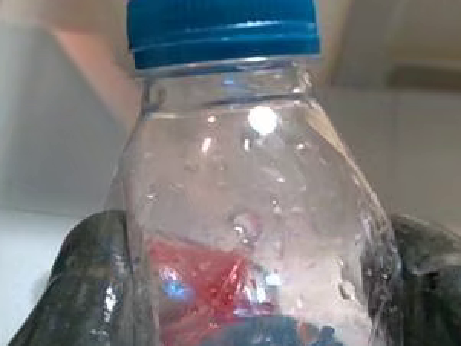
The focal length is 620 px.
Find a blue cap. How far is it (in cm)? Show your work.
Position in the image: (224, 16)
Edge pixels: (125, 28), (316, 10)
Size in the image = sqrt((316 - 125)**2 + (28 - 10)**2) = 192 px
Real size ~ 2.7 cm
Depth = focal length * real size / size in the image = 620 * 2.7 / 192 = 8.7 cm
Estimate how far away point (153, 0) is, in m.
0.084
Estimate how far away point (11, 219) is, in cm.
85.1
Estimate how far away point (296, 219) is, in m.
0.087
